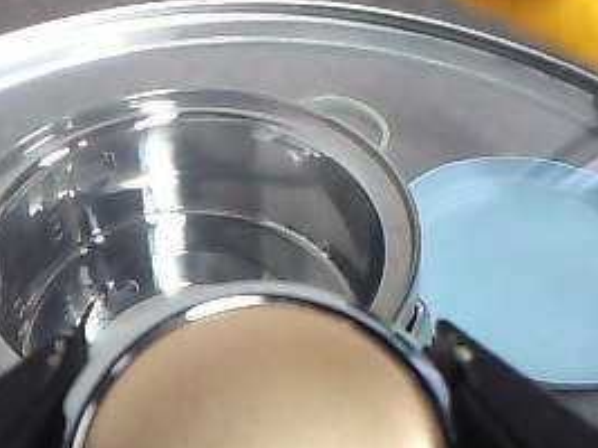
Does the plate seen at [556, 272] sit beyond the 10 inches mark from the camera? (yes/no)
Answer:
yes
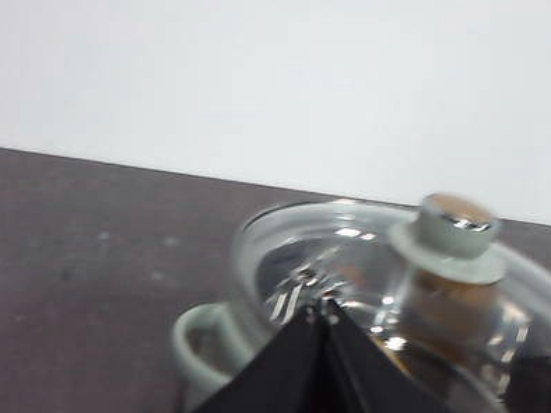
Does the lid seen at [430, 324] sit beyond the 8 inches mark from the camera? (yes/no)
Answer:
yes
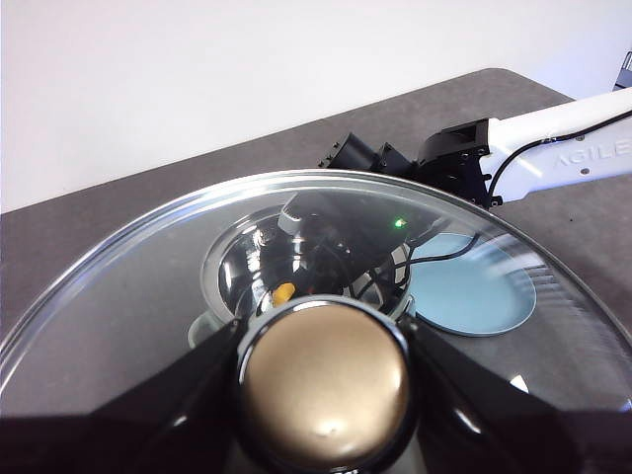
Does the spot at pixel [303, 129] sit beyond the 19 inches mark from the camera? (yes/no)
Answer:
yes
